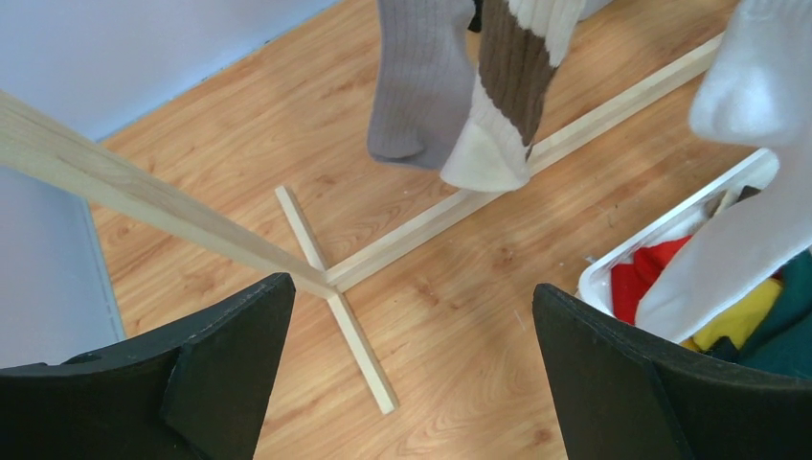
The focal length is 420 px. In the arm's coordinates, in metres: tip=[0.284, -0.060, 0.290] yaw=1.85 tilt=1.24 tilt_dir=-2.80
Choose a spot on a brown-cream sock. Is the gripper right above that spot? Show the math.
Brown-cream sock: at (507, 105)
Where the gripper would land: (465, 351)
Offset right in the image ~ 0.039 m
Offset up in the image ~ 0.078 m
Image right, in the arm's axes = (cos(yaw), sin(yaw)) = (cos(1.85), sin(1.85)) = (-0.276, 0.961)
Image up, in the arm's axes = (-sin(yaw), cos(yaw)) = (-0.961, -0.276)
Move = offset right * image right + offset up * image up = 0.039 * (-0.276, 0.961) + 0.078 * (-0.961, -0.276) = (-0.086, 0.016) m
Target = tip + move = (0.284, -0.060) + (-0.086, 0.016) = (0.198, -0.044) m
Distance to move = sqrt((-0.086)**2 + 0.016**2) = 0.087 m
Lined up (within 0.02 m)? 0.087 >= 0.02, so no
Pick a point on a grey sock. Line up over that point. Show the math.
Grey sock: at (420, 85)
Where the gripper would land: (465, 351)
Offset right in the image ~ -0.009 m
Offset up in the image ~ 0.140 m
Image right, in the arm's axes = (cos(yaw), sin(yaw)) = (cos(1.85), sin(1.85)) = (-0.276, 0.961)
Image up, in the arm's axes = (-sin(yaw), cos(yaw)) = (-0.961, -0.276)
Move = offset right * image right + offset up * image up = -0.009 * (-0.276, 0.961) + 0.140 * (-0.961, -0.276) = (-0.132, -0.047) m
Target = tip + move = (0.284, -0.060) + (-0.132, -0.047) = (0.152, -0.107) m
Distance to move = sqrt((-0.132)**2 + (-0.047)**2) = 0.140 m
Lined up before the move (within 0.02 m)? 0.140 >= 0.02, so no
